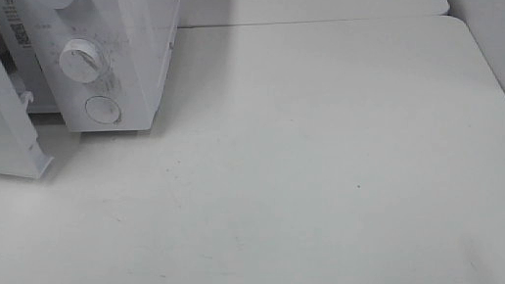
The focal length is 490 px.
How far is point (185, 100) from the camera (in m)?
0.59
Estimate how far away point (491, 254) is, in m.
0.42
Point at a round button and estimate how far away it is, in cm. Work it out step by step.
Pixel: (83, 64)
Endpoints: (67, 76), (97, 46)
Span in the image = √((97 − 67)² + (76 − 46)²) = 42 px
Physical span ≈ 4.0 cm
Depth = focal length × physical span / span in the image = 490 × 4.0 / 42 = 46.7 cm
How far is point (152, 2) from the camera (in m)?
0.54
